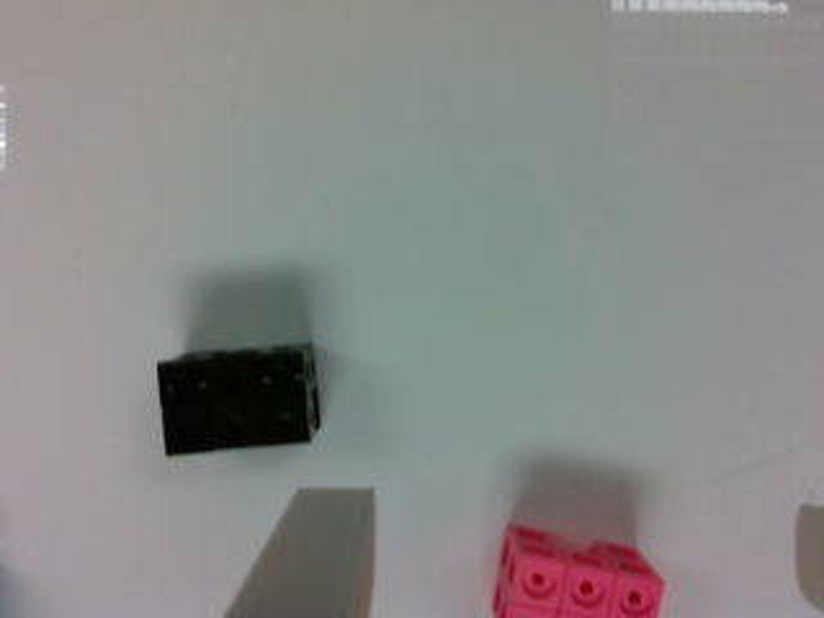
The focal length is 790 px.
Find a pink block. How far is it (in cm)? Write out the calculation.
Location: (590, 575)
Opposite edges: (568, 582), (611, 589)
Apparent span = √((611 - 568)² + (589 - 582)²) = 44 px
True span ≈ 1.7 cm
Depth = focal length · true span / apparent span = 790 · 1.7 / 44 = 30.5 cm
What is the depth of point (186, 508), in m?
0.354
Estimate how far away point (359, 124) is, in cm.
34.6
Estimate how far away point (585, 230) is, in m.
0.349
